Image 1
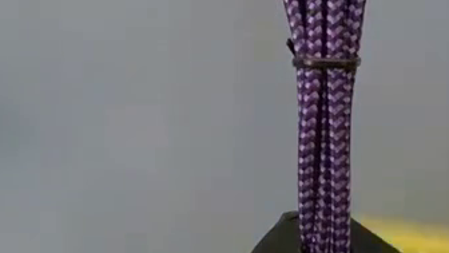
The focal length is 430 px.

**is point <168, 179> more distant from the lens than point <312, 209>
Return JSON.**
{"estimate": true}

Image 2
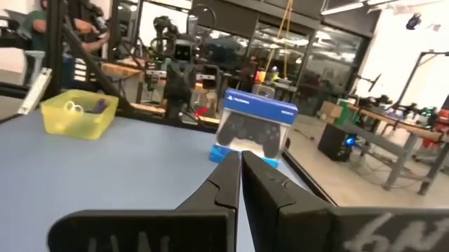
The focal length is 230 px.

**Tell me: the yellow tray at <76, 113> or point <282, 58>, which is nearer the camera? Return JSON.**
{"estimate": "yellow tray at <76, 113>"}

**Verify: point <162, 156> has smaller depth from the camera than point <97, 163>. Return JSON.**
{"estimate": false}

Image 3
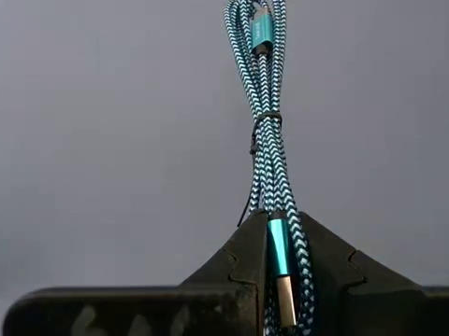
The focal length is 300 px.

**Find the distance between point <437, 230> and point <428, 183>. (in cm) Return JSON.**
{"estimate_cm": 3.9}

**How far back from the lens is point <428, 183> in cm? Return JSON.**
{"estimate_cm": 22.7}

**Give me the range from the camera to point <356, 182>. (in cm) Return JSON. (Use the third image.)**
{"estimate_cm": 23.4}

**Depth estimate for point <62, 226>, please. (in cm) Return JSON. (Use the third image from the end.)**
{"estimate_cm": 25.6}

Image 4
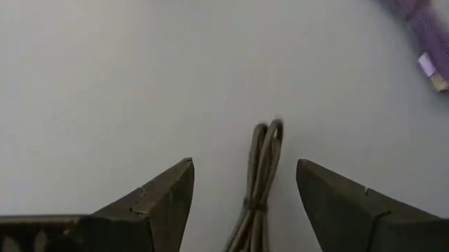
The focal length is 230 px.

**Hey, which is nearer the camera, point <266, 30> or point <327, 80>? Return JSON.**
{"estimate": "point <327, 80>"}

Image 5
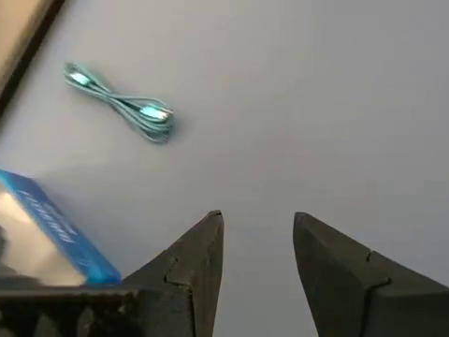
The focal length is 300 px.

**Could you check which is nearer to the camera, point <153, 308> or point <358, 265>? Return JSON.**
{"estimate": "point <153, 308>"}

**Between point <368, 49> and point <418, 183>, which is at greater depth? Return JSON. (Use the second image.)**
{"estimate": "point <368, 49>"}

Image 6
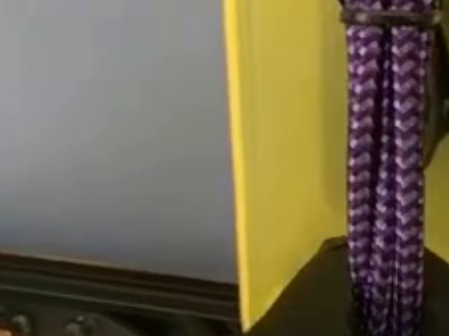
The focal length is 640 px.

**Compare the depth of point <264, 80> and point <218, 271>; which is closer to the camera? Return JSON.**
{"estimate": "point <264, 80>"}

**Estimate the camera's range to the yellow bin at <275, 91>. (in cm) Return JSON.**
{"estimate_cm": 13.8}

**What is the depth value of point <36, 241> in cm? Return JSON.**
{"estimate_cm": 24.9}

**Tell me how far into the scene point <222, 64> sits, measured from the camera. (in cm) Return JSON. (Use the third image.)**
{"estimate_cm": 24.7}

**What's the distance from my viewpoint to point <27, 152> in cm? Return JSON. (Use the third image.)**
{"estimate_cm": 26.6}

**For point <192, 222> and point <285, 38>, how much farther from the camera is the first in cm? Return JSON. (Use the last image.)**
{"estimate_cm": 9.1}

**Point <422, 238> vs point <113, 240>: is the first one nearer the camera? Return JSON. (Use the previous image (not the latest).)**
{"estimate": true}

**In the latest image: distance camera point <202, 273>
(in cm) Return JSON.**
{"estimate_cm": 23.3}

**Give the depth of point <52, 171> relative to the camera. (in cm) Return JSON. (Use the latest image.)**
{"estimate_cm": 23.4}

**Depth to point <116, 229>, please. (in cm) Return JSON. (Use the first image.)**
{"estimate_cm": 25.0}

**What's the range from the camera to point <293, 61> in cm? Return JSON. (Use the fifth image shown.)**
{"estimate_cm": 28.6}

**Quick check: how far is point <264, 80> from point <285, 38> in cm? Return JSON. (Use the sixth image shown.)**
{"estimate_cm": 1.0}

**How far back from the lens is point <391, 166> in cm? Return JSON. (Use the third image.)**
{"estimate_cm": 23.0}

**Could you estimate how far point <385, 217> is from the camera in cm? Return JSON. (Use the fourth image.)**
{"estimate_cm": 5.7}

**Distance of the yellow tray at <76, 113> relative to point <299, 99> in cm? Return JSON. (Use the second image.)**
{"estimate_cm": 504.7}

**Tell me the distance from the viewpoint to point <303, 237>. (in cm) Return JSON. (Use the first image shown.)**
{"estimate_cm": 8.6}

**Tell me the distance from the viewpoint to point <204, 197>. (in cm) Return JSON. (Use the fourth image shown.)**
{"estimate_cm": 14.7}

